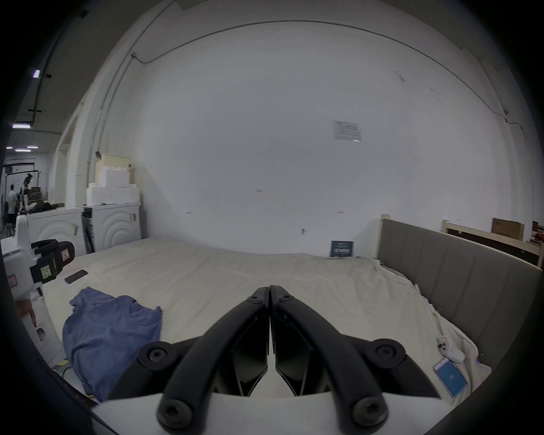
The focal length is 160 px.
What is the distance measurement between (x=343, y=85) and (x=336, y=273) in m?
1.476

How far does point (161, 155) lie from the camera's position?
1295 millimetres

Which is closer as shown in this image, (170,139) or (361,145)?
(361,145)

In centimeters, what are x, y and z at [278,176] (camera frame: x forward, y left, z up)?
(116.0, -4.5, 30.4)

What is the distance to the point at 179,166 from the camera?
1273mm

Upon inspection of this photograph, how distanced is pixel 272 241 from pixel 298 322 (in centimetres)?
115.6

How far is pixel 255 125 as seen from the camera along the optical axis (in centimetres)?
113.7

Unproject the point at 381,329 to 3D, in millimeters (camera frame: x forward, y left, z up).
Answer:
(355, -352, -359)

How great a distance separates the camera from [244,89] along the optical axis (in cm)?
110.9

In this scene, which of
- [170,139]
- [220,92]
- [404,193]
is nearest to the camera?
[404,193]

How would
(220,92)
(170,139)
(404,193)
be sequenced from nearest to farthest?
(404,193)
(220,92)
(170,139)

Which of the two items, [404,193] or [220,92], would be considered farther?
[220,92]

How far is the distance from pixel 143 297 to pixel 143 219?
1.356m

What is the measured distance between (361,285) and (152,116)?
7.966 feet

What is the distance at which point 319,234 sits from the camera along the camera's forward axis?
116.1cm

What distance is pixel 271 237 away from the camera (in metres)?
1.212

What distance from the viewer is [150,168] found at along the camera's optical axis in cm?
133.5

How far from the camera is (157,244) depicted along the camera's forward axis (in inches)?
43.64

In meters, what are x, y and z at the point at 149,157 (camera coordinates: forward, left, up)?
(1.325, 1.325, 0.647)

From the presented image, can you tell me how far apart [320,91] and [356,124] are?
0.401 metres

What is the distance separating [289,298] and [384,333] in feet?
1.735

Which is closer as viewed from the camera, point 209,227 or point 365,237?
point 365,237

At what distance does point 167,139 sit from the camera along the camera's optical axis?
1.266 meters
